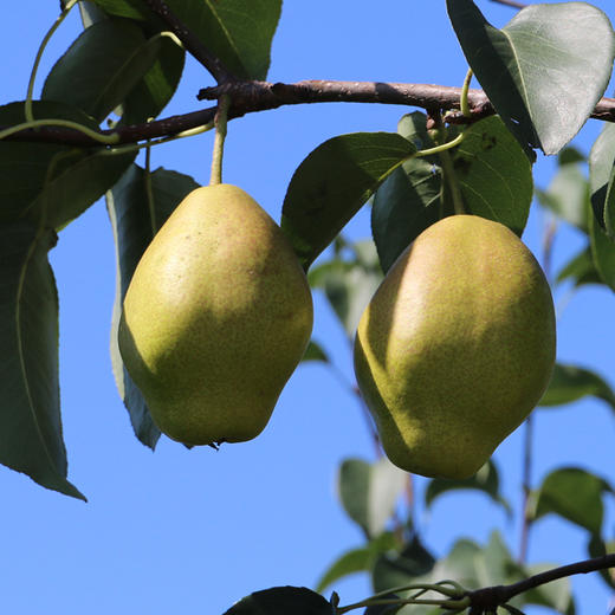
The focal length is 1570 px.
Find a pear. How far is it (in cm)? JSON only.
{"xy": [215, 317], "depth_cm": 50.7}
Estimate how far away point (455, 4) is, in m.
0.544
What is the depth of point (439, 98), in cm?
57.4
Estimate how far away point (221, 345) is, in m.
0.507
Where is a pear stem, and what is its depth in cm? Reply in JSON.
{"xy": [219, 140], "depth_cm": 57.5}
